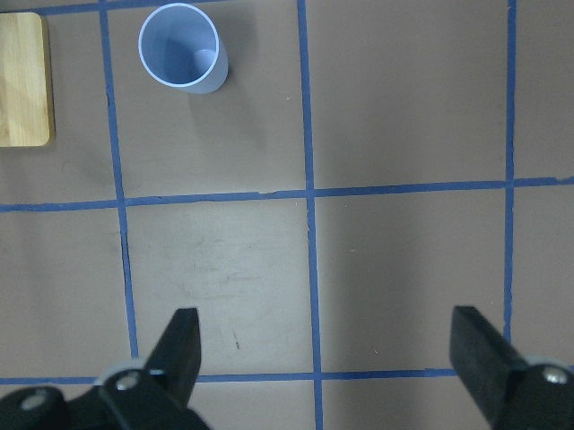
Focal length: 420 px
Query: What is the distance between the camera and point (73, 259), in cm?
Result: approx. 54.5 cm
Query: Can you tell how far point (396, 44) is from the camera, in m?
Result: approx. 0.492 m
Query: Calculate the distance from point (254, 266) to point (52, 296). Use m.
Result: approx. 0.272 m
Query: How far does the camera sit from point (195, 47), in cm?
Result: approx. 49.9 cm
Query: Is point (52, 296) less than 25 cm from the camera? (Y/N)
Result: N
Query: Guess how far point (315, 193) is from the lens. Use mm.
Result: approx. 518 mm
